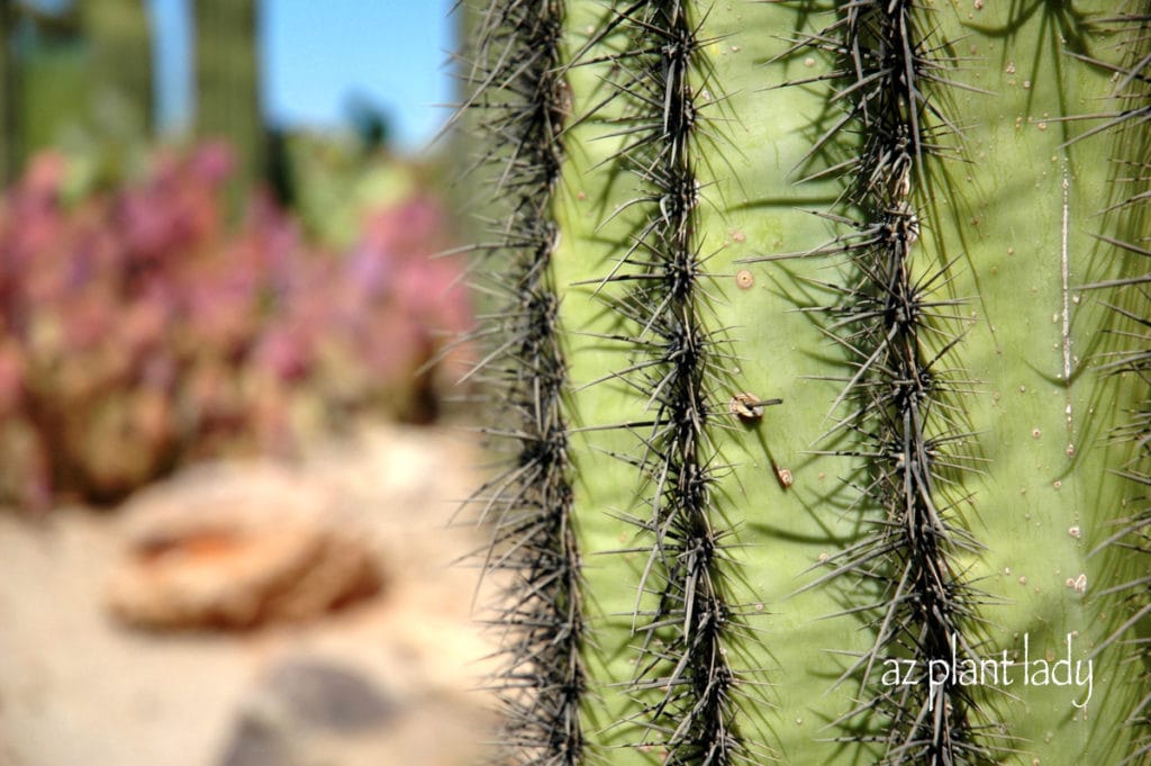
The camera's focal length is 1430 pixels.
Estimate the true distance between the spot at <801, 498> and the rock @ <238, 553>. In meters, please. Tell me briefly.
1.54 m
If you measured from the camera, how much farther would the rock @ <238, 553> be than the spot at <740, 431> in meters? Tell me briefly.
The rock @ <238, 553> sits 1.29 m further back.
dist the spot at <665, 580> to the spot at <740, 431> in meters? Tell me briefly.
approx 0.16 m
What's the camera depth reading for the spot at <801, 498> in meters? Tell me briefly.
The spot at <801, 498> sits about 1.31 m away.
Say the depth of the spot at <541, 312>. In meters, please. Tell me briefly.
1.37 m or so.
